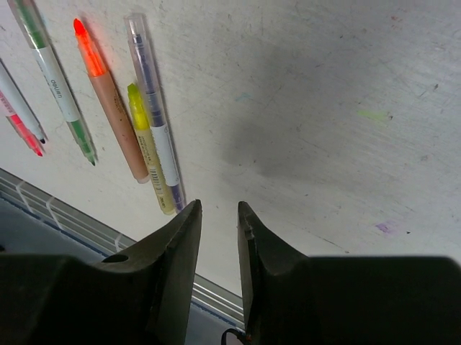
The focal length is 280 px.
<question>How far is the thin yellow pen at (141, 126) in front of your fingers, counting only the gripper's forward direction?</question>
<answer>4.5 cm</answer>
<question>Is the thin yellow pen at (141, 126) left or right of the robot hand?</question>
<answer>left</answer>
